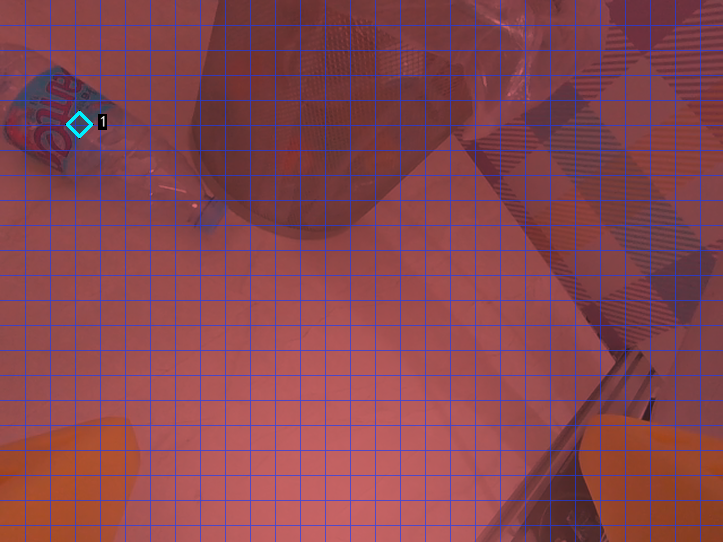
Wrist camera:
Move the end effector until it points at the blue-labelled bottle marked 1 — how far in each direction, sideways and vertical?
Shift it 203mm left and 28mm up.
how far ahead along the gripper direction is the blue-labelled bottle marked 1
271mm ahead.
